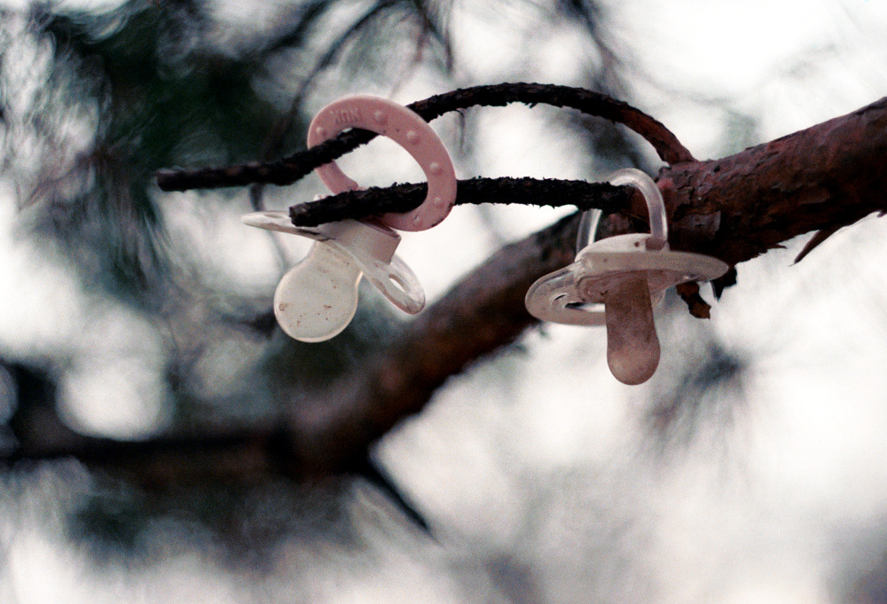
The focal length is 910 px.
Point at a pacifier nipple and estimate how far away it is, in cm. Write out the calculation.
Pixel: (631, 332)
Edge pixels: (627, 278), (634, 385)
Apparent size = sqrt((634 - 627)^2 + (385 - 278)^2) = 107 px
Real size: about 2.6 cm
Depth = focal length * real size / apparent size = 910 * 2.6 / 107 = 22.1 cm
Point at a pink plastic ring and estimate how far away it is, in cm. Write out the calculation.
Pixel: (402, 136)
Edge pixels: (329, 104), (451, 203)
Apparent size = sqrt((451 - 329)^2 + (203 - 104)^2) = 157 px
Real size: about 3.5 cm
Depth = focal length * real size / apparent size = 910 * 3.5 / 157 = 20.3 cm
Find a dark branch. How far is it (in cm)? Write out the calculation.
Pixel: (432, 110)
Edge pixels: (157, 176), (654, 119)
Apparent size = sqrt((654 - 157)^2 + (176 - 119)^2) = 500 px
Real size: about 12.1 cm
Depth = focal length * real size / apparent size = 910 * 12.1 / 500 = 22.0 cm
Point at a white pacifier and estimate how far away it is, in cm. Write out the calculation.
Pixel: (354, 239)
Edge pixels: (308, 341), (409, 110)
Apparent size = sqrt((409 - 308)^2 + (341 - 110)^2) = 252 px
Real size: about 6.0 cm
Depth = focal length * real size / apparent size = 910 * 6.0 / 252 = 21.7 cm
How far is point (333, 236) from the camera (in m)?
0.215
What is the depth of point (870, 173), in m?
0.217
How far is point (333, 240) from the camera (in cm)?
21.4
